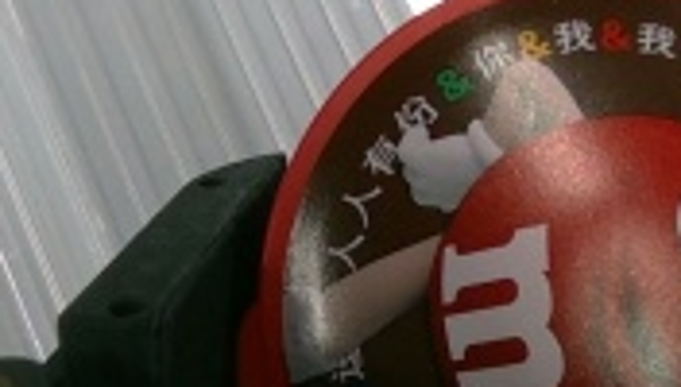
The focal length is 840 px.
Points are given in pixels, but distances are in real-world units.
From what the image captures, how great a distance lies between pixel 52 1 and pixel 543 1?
14.3 centimetres

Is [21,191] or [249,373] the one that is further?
[21,191]

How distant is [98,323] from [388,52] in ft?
0.106

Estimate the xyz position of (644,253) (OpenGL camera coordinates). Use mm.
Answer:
(27, -5, -72)

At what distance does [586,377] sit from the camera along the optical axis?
0.073 m

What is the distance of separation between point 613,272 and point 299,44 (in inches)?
4.86

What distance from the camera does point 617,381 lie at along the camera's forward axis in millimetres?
72

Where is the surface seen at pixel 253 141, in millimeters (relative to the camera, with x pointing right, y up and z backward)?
(-17, 11, -183)

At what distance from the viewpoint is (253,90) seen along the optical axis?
0.605ft

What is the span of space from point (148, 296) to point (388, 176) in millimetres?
22

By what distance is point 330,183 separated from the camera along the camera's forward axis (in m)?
0.077

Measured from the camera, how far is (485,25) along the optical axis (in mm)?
75

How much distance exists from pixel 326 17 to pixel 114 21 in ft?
0.147

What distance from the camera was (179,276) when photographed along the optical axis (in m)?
0.073

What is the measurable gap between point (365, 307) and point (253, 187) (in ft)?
0.065

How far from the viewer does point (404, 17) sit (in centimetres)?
18.3

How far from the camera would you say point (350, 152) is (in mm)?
76

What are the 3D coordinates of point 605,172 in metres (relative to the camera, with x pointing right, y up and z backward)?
(0.024, 0.002, -0.073)

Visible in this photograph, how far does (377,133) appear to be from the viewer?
2.99 inches

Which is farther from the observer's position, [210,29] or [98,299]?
[210,29]
